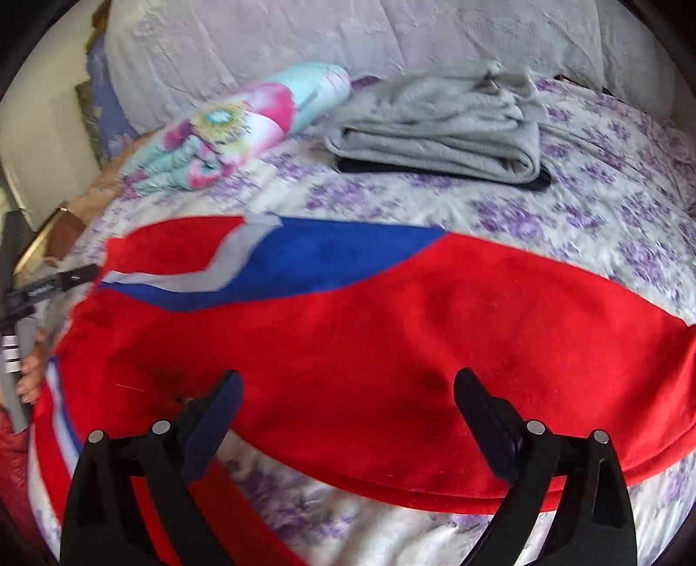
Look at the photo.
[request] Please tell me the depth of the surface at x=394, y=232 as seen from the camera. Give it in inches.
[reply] 6.5 in
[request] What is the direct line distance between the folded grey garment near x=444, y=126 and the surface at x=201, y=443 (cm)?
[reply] 29.1 cm
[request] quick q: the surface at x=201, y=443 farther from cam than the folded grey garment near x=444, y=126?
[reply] No
